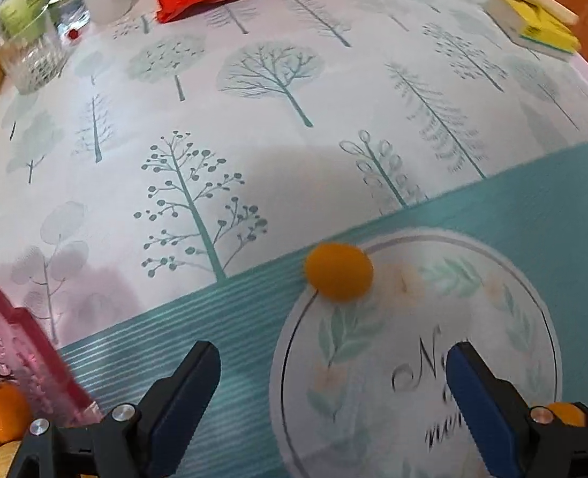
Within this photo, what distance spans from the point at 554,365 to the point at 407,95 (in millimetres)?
253

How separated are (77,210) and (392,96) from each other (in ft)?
0.891

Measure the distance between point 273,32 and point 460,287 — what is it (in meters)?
0.299

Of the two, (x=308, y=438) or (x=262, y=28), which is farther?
(x=262, y=28)

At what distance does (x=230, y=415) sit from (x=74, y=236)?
163mm

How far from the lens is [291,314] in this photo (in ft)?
0.604

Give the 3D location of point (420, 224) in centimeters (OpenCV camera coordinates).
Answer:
(8.4, -1.0, 20.9)

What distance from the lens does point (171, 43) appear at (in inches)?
11.45

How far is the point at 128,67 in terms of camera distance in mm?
276

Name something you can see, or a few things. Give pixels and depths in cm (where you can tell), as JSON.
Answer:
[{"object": "round table", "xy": [438, 121], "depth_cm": 24.9}, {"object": "pink plastic fruit basket", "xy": [4, 340]}, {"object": "clear bottle", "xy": [23, 19]}]

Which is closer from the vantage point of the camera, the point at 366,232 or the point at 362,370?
the point at 362,370

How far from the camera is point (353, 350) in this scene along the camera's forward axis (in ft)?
0.577

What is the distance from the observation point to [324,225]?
207 mm

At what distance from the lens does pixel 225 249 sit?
0.199 m

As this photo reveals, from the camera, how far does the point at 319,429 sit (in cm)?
15.8

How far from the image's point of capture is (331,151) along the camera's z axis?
23.1 cm

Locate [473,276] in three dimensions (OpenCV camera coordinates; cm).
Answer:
(11.8, 2.4, 19.4)

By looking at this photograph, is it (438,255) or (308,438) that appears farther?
(438,255)
